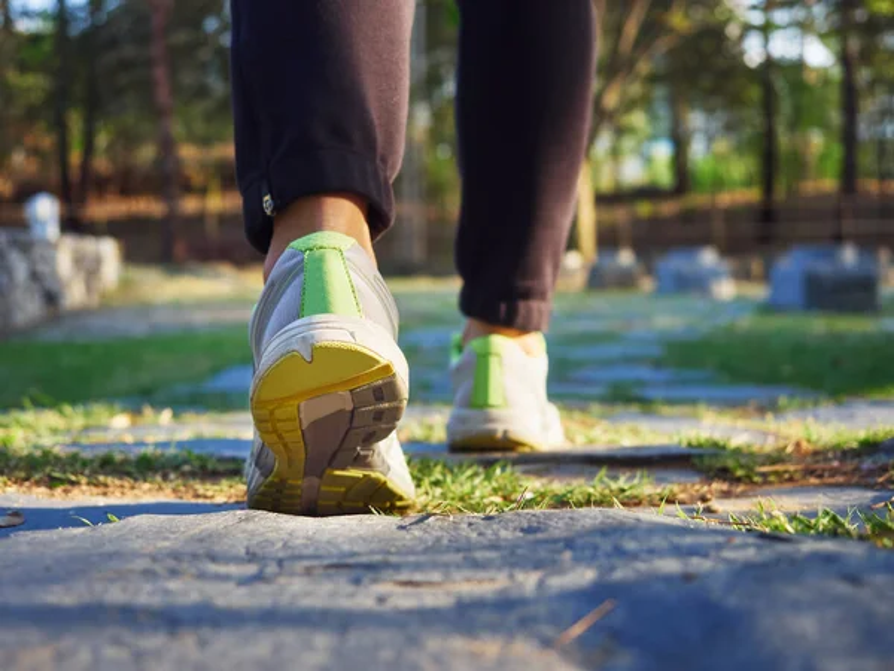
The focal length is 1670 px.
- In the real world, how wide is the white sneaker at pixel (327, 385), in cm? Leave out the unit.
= 10.2
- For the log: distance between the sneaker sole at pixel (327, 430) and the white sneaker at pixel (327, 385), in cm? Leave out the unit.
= 3.5
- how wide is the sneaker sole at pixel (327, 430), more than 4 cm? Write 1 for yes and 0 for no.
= 1
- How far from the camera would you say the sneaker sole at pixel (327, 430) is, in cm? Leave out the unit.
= 108.2
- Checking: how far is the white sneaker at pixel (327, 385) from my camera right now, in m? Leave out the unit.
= 1.063
